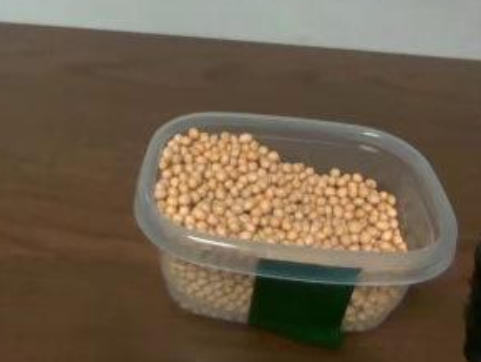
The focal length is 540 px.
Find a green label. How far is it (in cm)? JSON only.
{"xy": [297, 308], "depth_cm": 26.7}
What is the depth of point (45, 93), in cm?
49.0
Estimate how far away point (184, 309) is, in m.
0.29
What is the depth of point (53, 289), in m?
0.30
